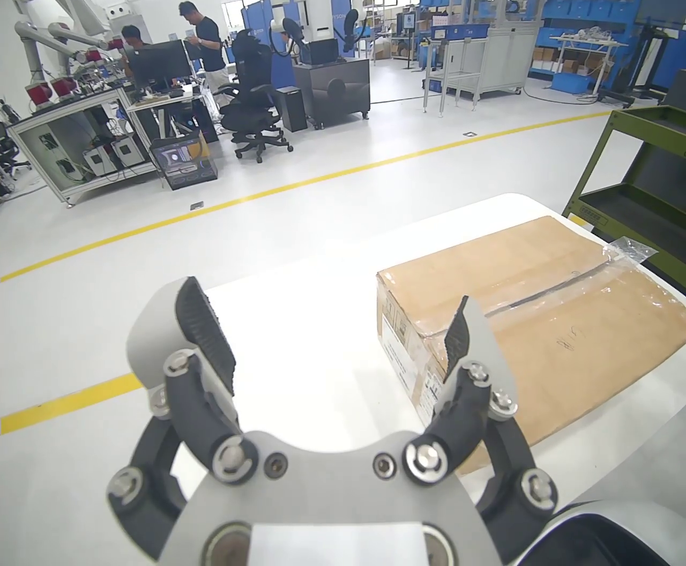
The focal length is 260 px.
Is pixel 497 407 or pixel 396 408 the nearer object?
pixel 497 407

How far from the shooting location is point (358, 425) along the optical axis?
14.78 inches

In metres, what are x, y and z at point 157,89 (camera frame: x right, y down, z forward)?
(-1.942, -2.163, 2.642)

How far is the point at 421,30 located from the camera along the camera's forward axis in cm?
495.4

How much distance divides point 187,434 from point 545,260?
42.9 cm

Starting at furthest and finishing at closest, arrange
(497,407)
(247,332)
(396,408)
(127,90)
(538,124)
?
(538,124) > (127,90) > (247,332) > (396,408) > (497,407)

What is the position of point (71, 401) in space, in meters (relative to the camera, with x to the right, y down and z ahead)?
(-1.216, 0.538, 1.093)

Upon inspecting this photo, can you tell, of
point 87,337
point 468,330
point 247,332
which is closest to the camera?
point 468,330

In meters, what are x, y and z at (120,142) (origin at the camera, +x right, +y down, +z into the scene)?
(-2.225, -1.493, 2.514)

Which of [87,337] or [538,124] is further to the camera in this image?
[538,124]

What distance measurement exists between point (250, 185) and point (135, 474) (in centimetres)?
268.9

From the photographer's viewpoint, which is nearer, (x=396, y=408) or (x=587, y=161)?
(x=396, y=408)

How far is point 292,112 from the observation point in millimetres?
3365

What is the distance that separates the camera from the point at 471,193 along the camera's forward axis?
1939 mm

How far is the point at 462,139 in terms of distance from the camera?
8.853 feet

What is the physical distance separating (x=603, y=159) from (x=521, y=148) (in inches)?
28.22

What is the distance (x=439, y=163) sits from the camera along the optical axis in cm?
234.3

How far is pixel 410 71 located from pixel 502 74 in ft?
8.39

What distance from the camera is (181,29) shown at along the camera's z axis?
3893 mm

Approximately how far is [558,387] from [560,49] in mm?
6460

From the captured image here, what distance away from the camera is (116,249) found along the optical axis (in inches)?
76.00

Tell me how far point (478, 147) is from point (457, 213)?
2.45 meters

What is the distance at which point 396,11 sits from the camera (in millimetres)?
5204
